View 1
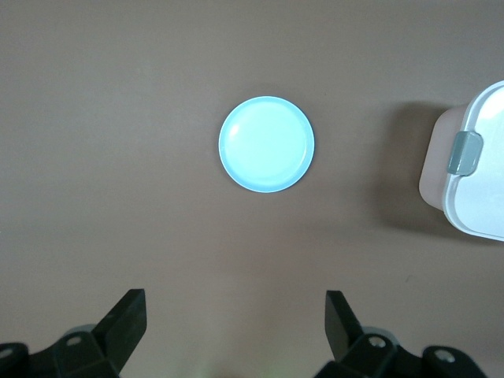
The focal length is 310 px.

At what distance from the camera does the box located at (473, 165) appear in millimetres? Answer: 455 mm
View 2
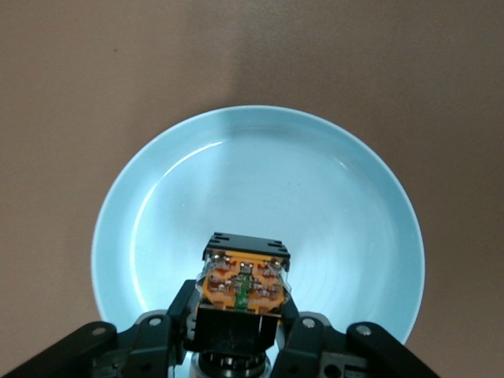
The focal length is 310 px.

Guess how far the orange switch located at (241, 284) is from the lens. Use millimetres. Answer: 121 mm
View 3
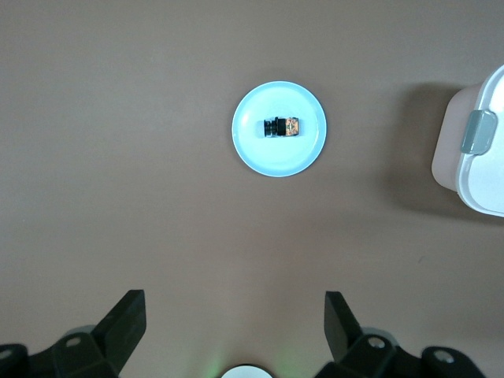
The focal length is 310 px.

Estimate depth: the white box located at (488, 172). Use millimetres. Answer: 465 mm
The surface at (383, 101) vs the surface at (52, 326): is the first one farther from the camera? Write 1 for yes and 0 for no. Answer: 0
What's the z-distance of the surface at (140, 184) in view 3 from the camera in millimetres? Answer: 653 mm
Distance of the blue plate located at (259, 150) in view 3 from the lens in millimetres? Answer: 622 mm
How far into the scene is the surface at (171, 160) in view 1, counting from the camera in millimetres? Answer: 621 mm
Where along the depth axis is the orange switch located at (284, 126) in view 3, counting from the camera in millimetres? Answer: 586 mm
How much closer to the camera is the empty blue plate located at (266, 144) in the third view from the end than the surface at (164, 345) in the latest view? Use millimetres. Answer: 118 mm
